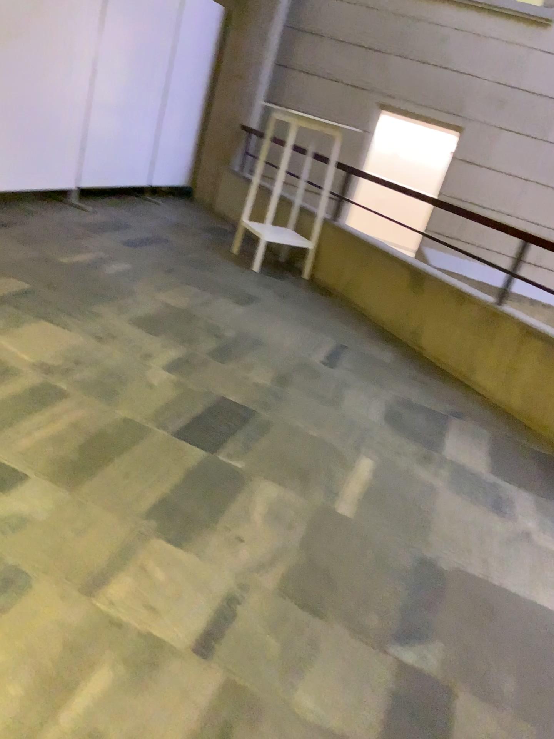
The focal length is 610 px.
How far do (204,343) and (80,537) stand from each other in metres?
1.61

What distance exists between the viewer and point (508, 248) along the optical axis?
3.65m

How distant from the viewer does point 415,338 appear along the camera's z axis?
13.3ft

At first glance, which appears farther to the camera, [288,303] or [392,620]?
[288,303]

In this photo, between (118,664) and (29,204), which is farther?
(29,204)

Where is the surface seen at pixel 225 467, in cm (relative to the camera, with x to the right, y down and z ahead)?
(-18, 37, 214)

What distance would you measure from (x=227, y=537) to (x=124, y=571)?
34 centimetres

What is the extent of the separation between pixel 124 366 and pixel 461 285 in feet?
7.41

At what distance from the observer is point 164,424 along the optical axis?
2.30 metres

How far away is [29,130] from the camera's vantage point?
4.31 meters

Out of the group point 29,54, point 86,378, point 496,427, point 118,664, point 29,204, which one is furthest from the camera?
point 29,204

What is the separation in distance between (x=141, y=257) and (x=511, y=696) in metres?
3.51

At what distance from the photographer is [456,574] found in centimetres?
194

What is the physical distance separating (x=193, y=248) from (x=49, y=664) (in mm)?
3947

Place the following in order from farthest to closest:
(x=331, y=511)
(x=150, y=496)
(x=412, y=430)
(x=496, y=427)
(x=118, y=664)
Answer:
(x=496, y=427) > (x=412, y=430) > (x=331, y=511) > (x=150, y=496) > (x=118, y=664)

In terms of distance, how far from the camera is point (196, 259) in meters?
4.60

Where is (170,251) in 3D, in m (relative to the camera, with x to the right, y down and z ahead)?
(-0.80, -0.83, 4.62)

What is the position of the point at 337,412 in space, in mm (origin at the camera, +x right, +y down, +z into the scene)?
(283, 236, 2818)

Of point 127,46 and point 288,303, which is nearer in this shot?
point 288,303

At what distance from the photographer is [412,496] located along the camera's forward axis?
2.32m

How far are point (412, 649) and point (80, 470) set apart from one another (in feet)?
3.59

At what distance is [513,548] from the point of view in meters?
2.19

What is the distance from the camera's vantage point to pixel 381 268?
4426 millimetres
